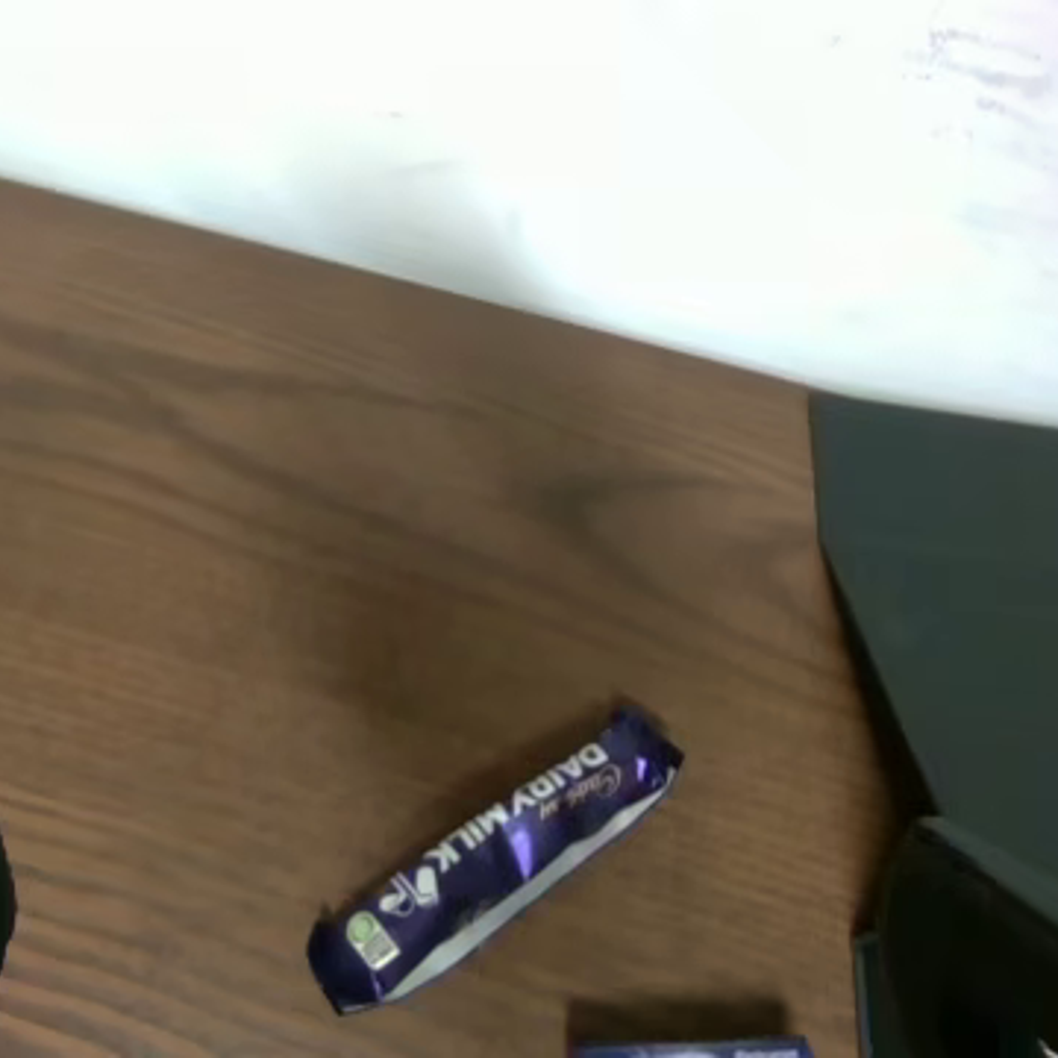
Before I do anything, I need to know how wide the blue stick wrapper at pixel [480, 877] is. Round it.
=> 0.04 m
